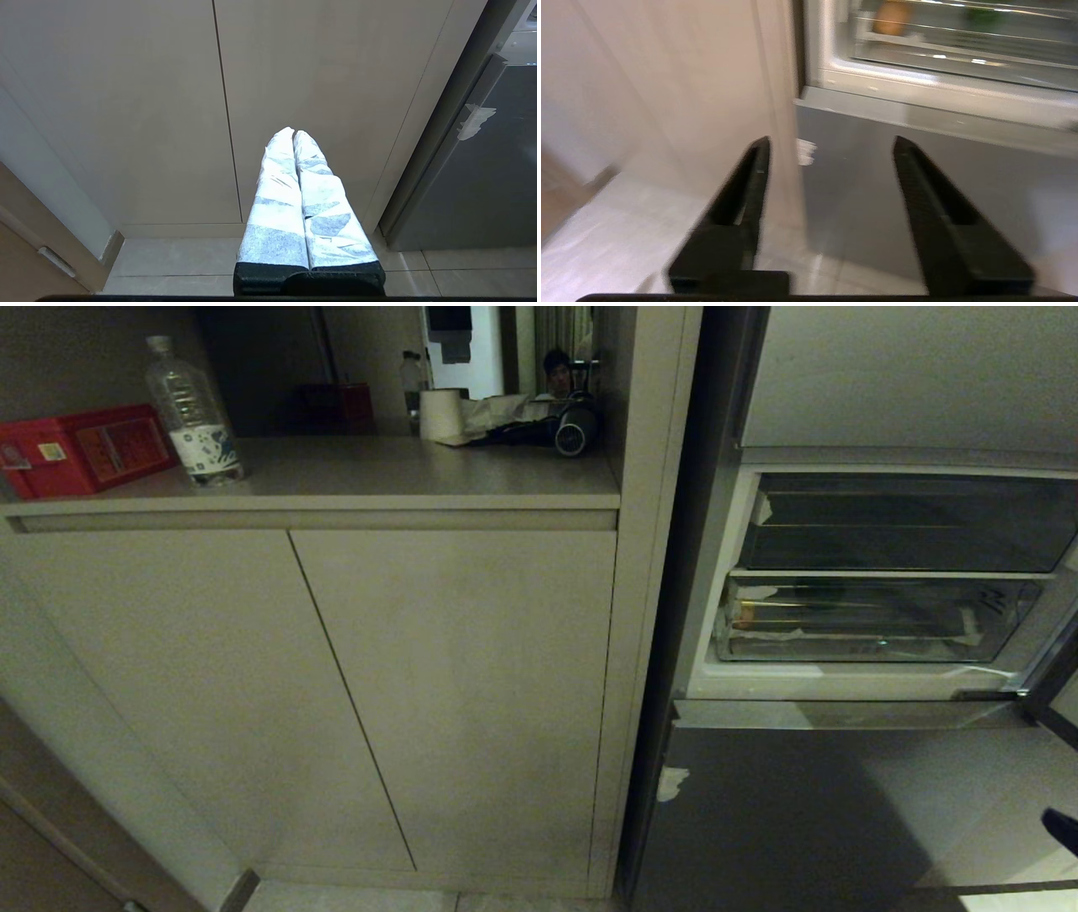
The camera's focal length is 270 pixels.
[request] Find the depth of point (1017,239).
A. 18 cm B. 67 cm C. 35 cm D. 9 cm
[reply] B
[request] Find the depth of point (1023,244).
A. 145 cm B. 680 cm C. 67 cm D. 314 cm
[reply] C
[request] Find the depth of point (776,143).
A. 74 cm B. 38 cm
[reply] A
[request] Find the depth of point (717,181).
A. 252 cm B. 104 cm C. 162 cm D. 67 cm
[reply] B
